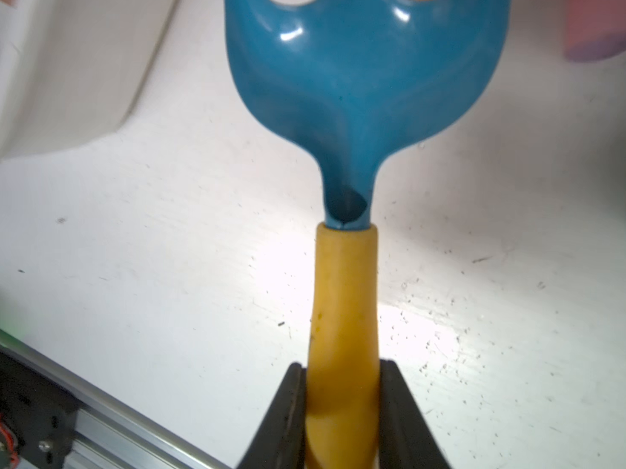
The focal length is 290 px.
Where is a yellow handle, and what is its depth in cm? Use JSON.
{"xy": [344, 357], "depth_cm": 7.5}
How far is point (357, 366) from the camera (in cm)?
7.6
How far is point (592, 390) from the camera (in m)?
0.155
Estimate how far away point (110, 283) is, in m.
0.218
